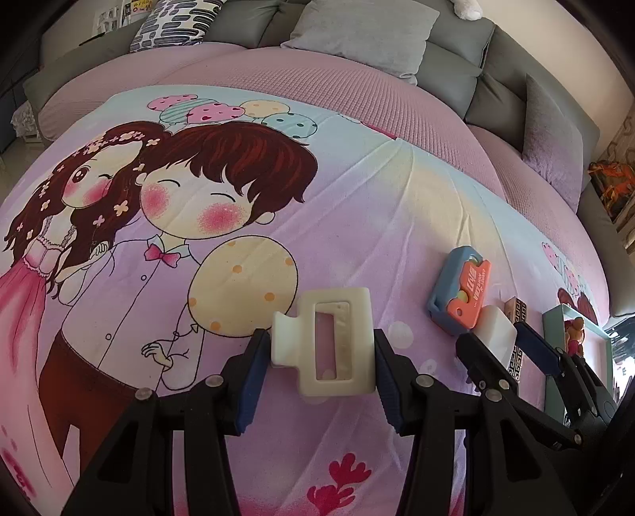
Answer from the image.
Range to point <476, 241> (cm)? Answer: 20.1 cm
Depth-wise, point <159, 260> or point <310, 456>: which comes first? Answer: point <310, 456>
Give me the range from the camera to point <377, 170>. Give it in cm. Answer: 20.9 cm
What's the z-distance of point <400, 413> from the camera (cm)? Answer: 6.3 cm
depth from camera for point <367, 371>
Give it in cm. Answer: 9.8 cm
How far off is point <377, 170> from point <476, 241> (cm)? Answer: 12.0 cm
